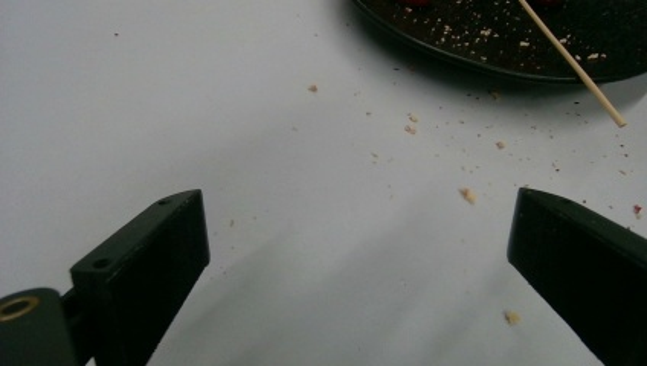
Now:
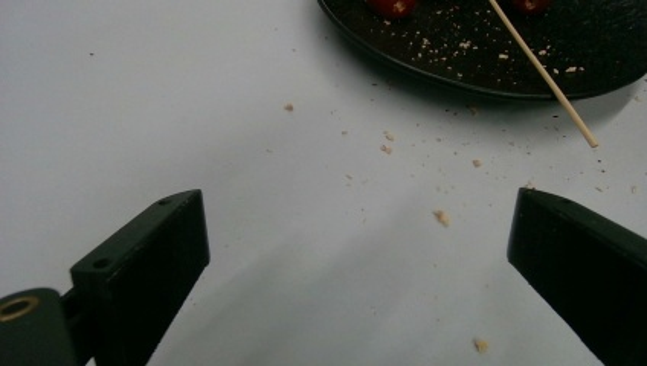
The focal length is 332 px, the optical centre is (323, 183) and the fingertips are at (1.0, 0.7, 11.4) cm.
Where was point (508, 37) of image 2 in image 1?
[529, 26]
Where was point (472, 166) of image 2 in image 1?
[496, 148]
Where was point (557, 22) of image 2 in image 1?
[576, 13]
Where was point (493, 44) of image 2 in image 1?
[513, 33]
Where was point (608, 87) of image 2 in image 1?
[631, 72]
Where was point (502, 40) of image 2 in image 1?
[522, 29]
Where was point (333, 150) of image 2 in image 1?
[357, 129]
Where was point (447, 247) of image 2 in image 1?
[474, 224]
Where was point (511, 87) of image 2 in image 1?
[536, 71]
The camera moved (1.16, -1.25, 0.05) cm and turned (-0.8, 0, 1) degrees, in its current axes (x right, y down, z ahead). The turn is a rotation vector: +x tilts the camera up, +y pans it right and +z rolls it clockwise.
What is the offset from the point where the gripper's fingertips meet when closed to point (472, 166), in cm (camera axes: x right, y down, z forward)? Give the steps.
In image 1: (496, 148)
Lens distortion: small
Without the rotation = (496, 148) rotated by (0.8, 0, -1) degrees = (496, 140)
Disparity in y = 140 - 166 = -26 px
Pixels from centre = 140 - 183 = -43 px
Depth = (focal length · move down - pixels from centre · move ahead) / disparity = (332 · (-1.25) - (-43) · 0.05) / (-26) = (-415 - (-2.15)) / (-26) = -412.85 / (-26) = 15.9 cm
Right of the camera = (x - centre x) · depth / focal length = (472 - 323) · 15.9 / 332 = 7.1 cm
Down from the camera = (y - centre y) · depth / focal length = (166 - 183) · 15.9 / 332 = -0.8 cm
Offset = (right, down, depth) - fingertips = (7.1, -0.8, 15.9) - (1.0, 0.7, 11.4) = (6.1, -1.5, 4.5) cm
Between the fingers? no
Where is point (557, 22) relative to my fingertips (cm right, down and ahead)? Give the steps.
In image 1: (576, 13)
Lens distortion: small
Without the rotation = (576, 13) rotated by (0.8, 0, -1) degrees = (575, 3)
Disparity in y = 3 - 22 = -19 px
Pixels from centre = 3 - 183 = -180 px
Depth = (focal length · move down - pixels from centre · move ahead) / disparity = (332 · (-1.25) - (-180) · 0.05) / (-19) = (-415 - (-9)) / (-19) = -406 / (-19) = 21.4 cm
Right of the camera ≈ 15.2 cm
Down from the camera ≈ -10.5 cm
Offset = (right, down, depth) - fingertips = (15.2, -10.5, 21.4) - (1.0, 0.7, 11.4) = (14.2, -11.2, 10.0) cm
Between the fingers? no
